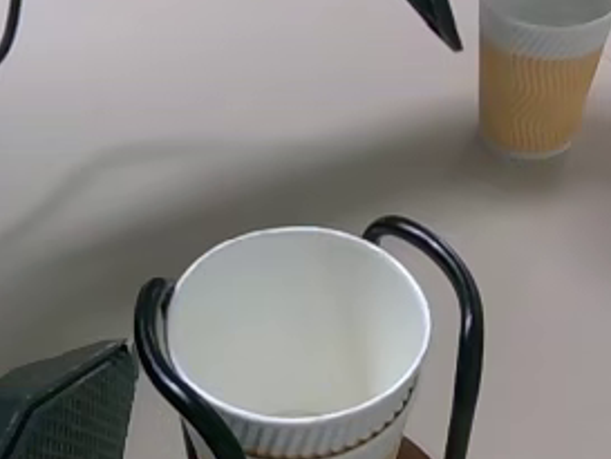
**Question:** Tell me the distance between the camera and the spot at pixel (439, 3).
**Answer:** 424 millimetres.

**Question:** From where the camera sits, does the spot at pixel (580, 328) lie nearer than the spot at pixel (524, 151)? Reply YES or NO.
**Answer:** YES.

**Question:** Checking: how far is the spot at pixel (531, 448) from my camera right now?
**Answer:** 332 millimetres.

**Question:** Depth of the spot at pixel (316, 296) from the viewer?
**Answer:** 264 millimetres.

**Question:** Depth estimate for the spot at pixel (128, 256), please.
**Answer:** 421 millimetres.

